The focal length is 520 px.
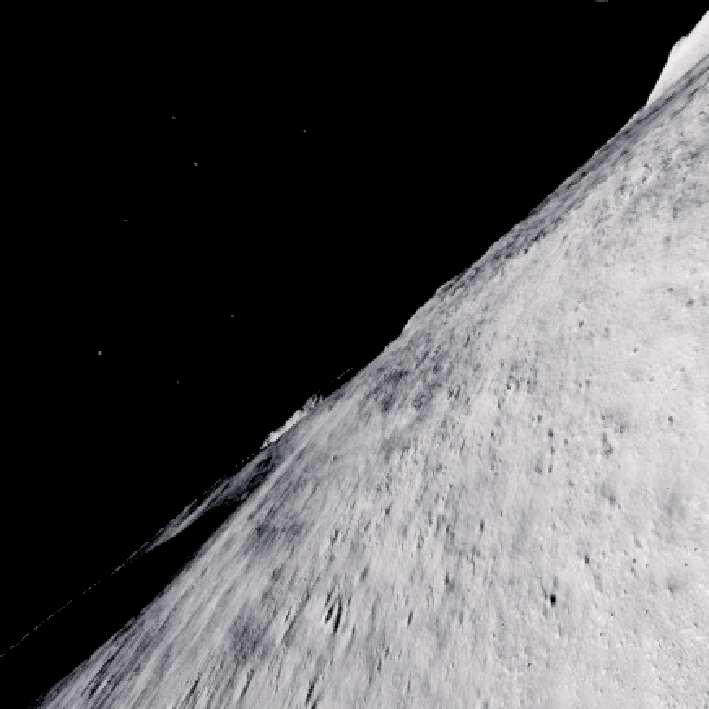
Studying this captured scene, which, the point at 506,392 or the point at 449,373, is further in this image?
the point at 449,373

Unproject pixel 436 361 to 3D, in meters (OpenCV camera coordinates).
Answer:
(5.92, 0.46, 37.09)

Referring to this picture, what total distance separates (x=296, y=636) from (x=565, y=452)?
44.8 ft

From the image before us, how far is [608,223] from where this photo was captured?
2255 centimetres

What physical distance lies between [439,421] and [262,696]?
12652 millimetres

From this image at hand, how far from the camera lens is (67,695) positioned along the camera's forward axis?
173 feet

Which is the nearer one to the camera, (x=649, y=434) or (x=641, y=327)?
(x=649, y=434)

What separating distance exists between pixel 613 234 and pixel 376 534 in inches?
600

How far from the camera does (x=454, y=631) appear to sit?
1192 centimetres

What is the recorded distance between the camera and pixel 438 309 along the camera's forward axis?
75.6 m

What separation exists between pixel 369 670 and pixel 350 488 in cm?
1569

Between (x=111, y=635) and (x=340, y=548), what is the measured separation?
55798mm

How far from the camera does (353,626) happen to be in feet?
55.2

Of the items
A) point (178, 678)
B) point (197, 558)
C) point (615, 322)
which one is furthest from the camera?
point (197, 558)

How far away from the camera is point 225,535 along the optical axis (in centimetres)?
6102

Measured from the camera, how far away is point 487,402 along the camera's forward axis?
2022cm

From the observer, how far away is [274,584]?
2826cm

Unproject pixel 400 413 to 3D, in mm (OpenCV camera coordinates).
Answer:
(3029, 3751, 33549)

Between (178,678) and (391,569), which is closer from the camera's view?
(391,569)

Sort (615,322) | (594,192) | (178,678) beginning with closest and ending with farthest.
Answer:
(615,322) → (178,678) → (594,192)

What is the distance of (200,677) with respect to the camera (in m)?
26.7

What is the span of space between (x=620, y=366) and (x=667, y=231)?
219 inches

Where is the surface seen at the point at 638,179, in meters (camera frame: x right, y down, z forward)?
(13.25, -8.17, 23.60)
